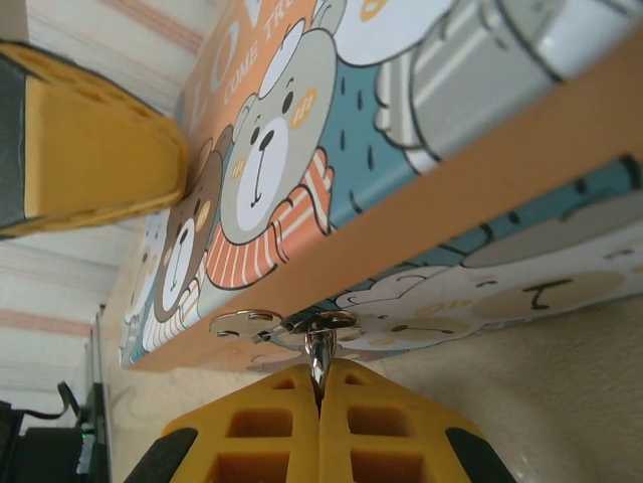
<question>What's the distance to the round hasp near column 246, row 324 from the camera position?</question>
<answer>~83 millimeters</answer>
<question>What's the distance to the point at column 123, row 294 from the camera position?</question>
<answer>~552 millimeters</answer>
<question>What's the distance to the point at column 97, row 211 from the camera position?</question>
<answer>~110 millimeters</answer>
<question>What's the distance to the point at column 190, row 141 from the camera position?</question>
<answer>~136 millimeters</answer>
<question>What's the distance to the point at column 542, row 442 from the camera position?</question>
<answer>~93 millimeters</answer>
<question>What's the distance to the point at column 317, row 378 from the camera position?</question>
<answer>~82 millimeters</answer>
